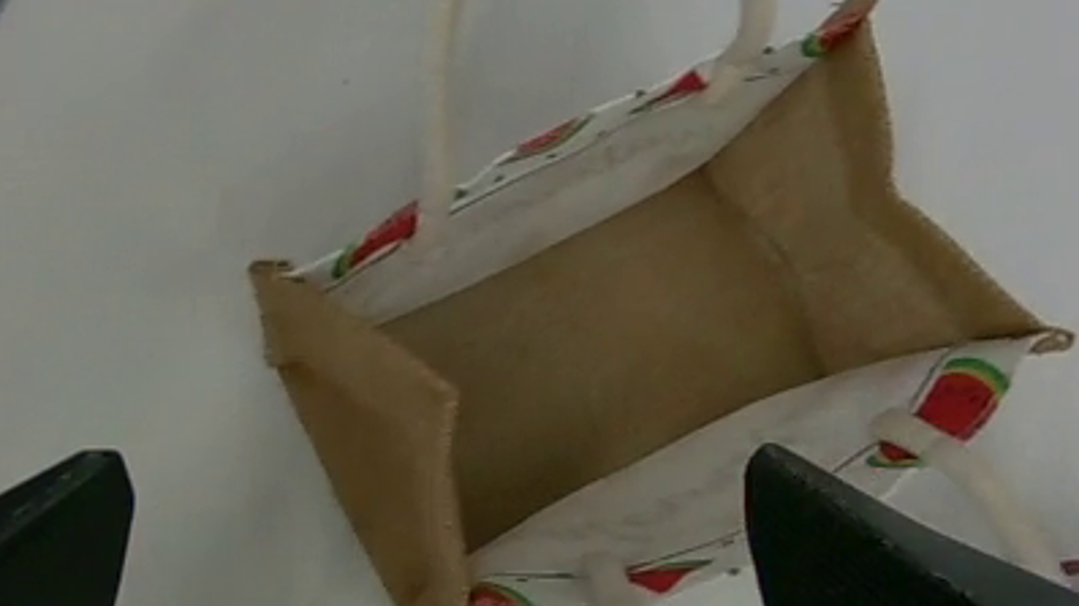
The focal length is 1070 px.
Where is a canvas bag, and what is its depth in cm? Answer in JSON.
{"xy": [536, 376], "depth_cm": 45.8}
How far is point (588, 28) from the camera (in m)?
0.51
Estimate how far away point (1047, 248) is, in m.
0.49
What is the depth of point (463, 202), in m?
0.33
